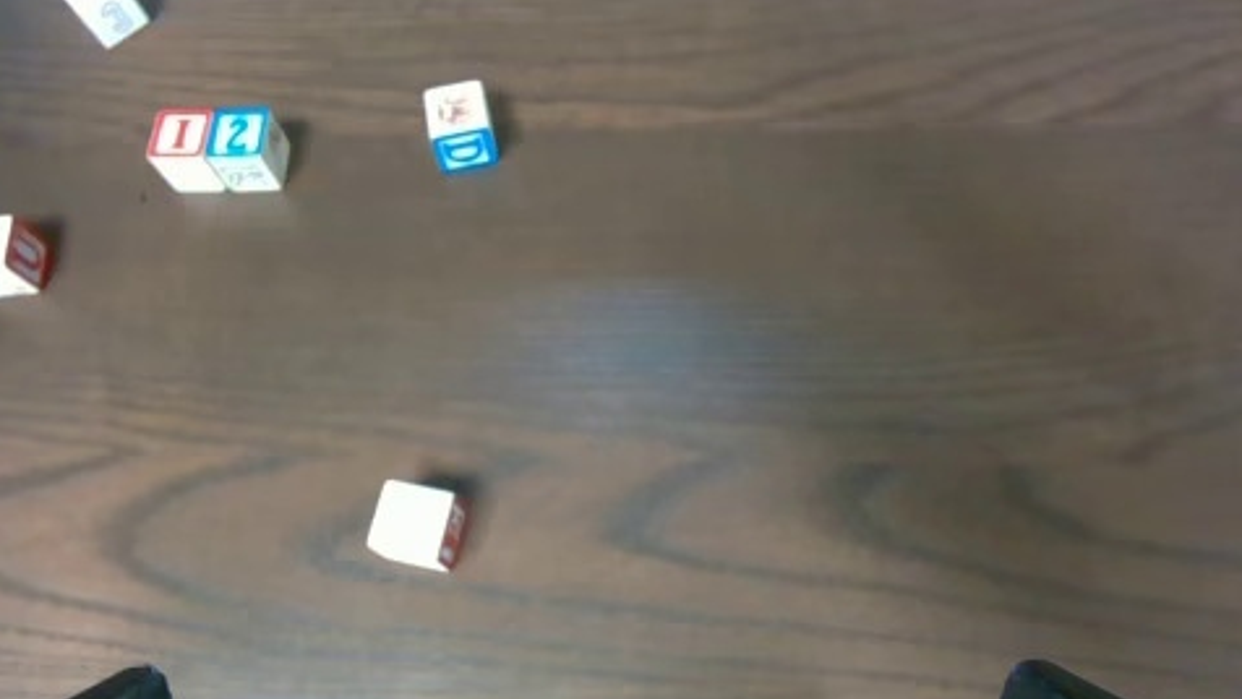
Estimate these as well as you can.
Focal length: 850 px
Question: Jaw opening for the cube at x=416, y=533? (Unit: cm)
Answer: about 3.8 cm

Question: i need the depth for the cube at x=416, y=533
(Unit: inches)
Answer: about 13.9 in

